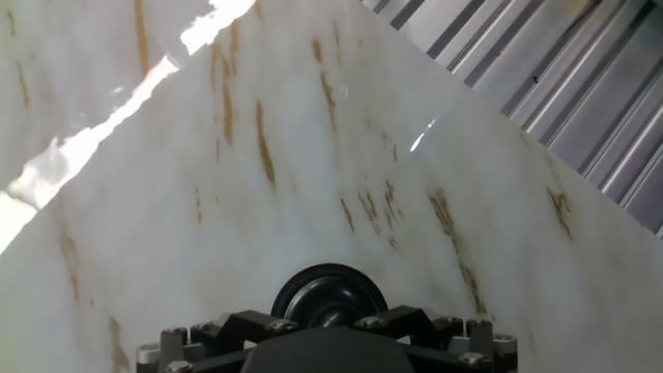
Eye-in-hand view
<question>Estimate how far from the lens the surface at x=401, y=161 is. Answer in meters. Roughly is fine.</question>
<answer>0.38 meters</answer>
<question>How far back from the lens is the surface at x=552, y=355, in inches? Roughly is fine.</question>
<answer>14 inches</answer>
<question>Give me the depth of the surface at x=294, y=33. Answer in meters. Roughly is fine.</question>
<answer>0.39 meters</answer>
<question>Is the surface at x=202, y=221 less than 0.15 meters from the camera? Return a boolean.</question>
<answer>false</answer>
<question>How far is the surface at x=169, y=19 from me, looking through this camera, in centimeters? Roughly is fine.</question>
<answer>38 centimeters</answer>
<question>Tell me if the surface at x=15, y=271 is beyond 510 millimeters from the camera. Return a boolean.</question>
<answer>false</answer>
